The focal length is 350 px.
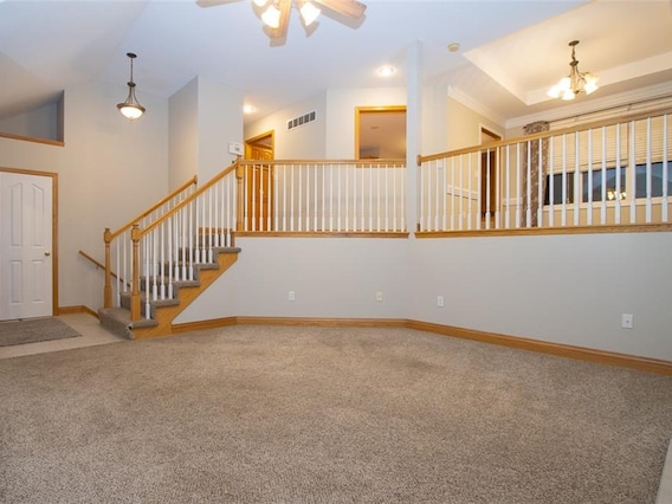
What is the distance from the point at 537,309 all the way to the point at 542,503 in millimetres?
2512

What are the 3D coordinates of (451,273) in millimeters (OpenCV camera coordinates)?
(1360, 260, 4197)

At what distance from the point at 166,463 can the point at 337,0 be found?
138 inches

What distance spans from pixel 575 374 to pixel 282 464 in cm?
255

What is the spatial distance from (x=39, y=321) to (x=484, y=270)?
5.92 m

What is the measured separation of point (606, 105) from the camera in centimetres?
625

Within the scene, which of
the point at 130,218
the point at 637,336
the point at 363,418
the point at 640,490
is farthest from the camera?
the point at 130,218

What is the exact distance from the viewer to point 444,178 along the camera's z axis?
14.0 ft

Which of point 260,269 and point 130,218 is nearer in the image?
point 260,269

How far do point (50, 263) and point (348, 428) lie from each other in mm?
5518

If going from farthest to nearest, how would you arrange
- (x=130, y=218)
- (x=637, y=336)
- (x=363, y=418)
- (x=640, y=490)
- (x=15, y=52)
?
(x=130, y=218), (x=15, y=52), (x=637, y=336), (x=363, y=418), (x=640, y=490)

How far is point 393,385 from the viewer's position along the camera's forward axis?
8.45 ft

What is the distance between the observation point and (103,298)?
5.40m

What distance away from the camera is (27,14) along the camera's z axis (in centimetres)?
309

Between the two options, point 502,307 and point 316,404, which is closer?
point 316,404

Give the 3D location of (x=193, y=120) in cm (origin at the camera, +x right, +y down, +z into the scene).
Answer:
(-232, -214, 557)

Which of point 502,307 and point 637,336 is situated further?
point 502,307

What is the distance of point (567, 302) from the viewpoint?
341 centimetres

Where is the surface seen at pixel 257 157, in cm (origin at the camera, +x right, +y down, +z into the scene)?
(-173, -206, 758)

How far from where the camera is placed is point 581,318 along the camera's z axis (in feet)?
10.9

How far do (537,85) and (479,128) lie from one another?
1185mm

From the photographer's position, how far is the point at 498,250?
3.83m

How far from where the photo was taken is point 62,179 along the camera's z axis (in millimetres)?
5238
